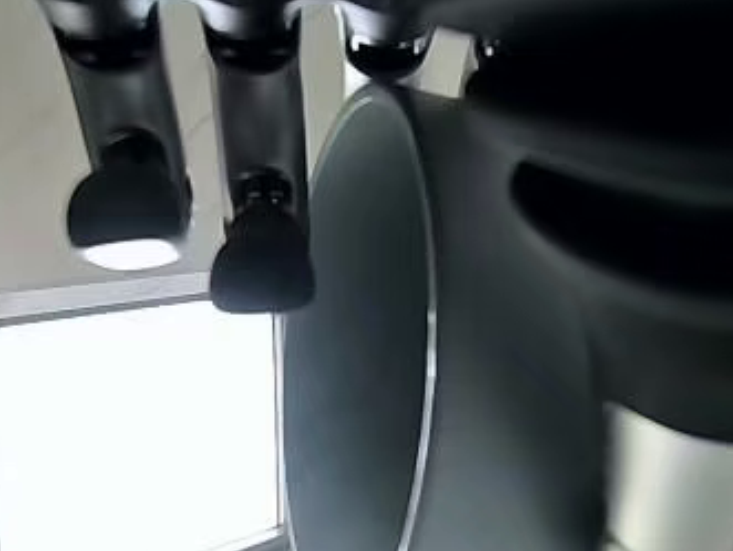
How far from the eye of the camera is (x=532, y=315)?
10.2cm

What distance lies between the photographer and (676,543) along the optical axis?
0.094m

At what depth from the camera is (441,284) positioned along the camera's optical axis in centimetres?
10.1

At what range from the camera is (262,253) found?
0.124m

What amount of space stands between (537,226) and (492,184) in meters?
0.026

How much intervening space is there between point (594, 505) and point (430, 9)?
0.077 meters

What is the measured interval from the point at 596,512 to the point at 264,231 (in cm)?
7.4

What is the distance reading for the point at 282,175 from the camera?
0.128 m

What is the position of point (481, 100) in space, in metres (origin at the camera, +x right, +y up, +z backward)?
(0.012, 0.018, -0.075)

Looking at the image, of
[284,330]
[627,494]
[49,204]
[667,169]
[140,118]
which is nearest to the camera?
[667,169]

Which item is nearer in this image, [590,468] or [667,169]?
[667,169]

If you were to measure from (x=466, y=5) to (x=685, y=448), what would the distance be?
0.058 meters

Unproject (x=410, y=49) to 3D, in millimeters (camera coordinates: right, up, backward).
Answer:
(7, 39, -125)

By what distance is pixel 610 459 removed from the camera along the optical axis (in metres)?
0.097

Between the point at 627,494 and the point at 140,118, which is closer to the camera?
the point at 627,494

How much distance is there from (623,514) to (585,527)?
11 mm

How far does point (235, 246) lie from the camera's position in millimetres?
125

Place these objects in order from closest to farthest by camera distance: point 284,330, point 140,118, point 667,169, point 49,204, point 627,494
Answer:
1. point 667,169
2. point 627,494
3. point 140,118
4. point 284,330
5. point 49,204

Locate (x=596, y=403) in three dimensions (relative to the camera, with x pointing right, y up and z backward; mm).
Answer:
(32, -18, -95)

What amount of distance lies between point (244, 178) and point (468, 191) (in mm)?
44

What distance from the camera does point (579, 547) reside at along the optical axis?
0.108 meters

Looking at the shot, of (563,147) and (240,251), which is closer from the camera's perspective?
(563,147)

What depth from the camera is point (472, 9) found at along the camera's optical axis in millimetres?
70
